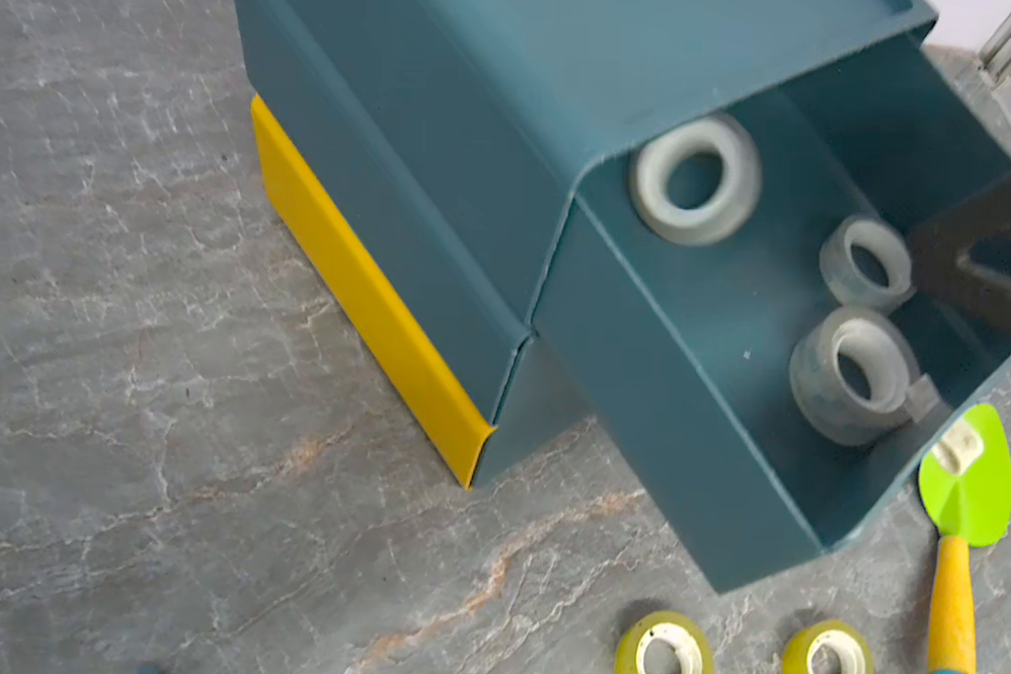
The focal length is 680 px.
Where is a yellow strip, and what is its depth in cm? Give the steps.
Location: (443, 407)
Endpoints: (258, 144), (478, 458)
Apparent span = √((478 - 258)² + (458 - 144)²) = 383 px
Real span ≈ 19.8 cm
Distance from the camera = focal length · real span / apparent span = 680 · 19.8 / 383 = 35.2 cm
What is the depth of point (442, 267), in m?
0.256
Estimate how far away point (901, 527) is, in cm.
44.5
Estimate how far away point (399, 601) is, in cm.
33.4
